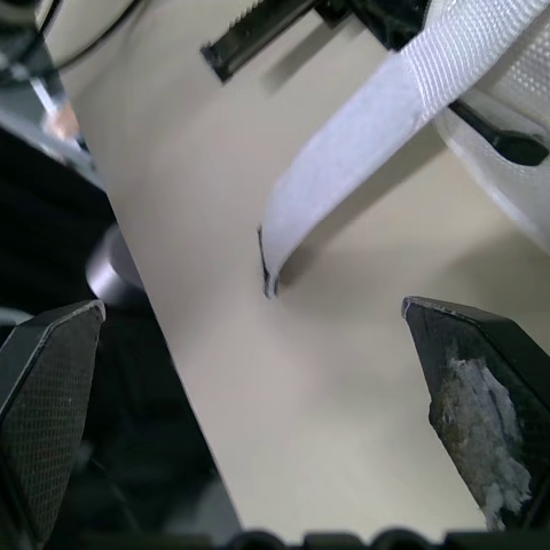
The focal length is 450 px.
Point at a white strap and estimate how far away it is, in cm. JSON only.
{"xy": [419, 79], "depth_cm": 11.8}
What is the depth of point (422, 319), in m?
0.10
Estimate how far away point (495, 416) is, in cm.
6.9
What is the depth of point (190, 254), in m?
0.20
